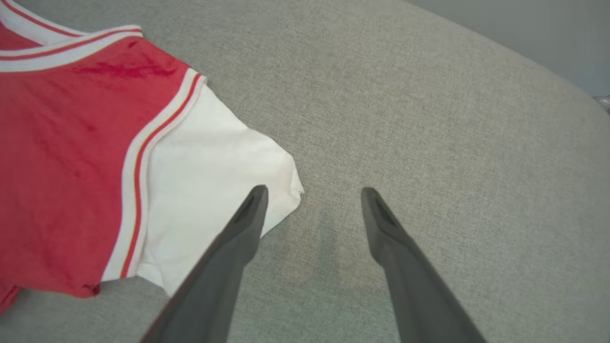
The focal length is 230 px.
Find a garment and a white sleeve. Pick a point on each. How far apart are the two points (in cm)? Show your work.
Garment: pixel (136, 166), depth ≈ 16.8 cm
White sleeve: pixel (215, 157), depth ≈ 17.3 cm
Gap across the image ≈ 5.6 cm
Depth gap = 17.3 − 16.8 = 0.5 cm
Distance = √(gap across the image² + depth gap²) = √(5.6² + 0.5²) = 5.6 cm
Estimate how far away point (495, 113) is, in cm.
21.5
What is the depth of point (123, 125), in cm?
17.1
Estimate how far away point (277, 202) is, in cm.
17.3
